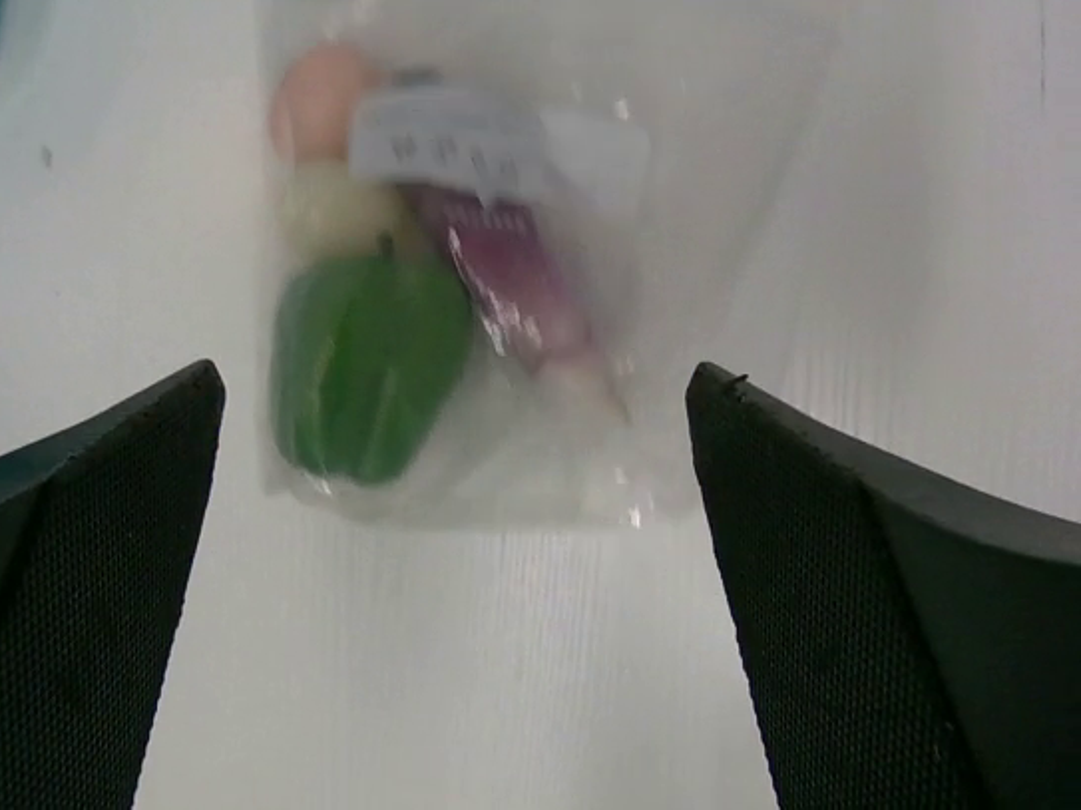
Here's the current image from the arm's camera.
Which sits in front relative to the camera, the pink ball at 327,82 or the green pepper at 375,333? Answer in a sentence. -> Depth-wise, of the pink ball at 327,82 and the green pepper at 375,333, the nearer is the green pepper.
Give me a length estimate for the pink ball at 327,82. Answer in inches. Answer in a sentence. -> In the real world, the longest dimension of the pink ball at 327,82 is about 2.3 in.
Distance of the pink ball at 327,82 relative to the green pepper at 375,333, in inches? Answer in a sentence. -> The green pepper at 375,333 and the pink ball at 327,82 sit about 5.1 in from each other.
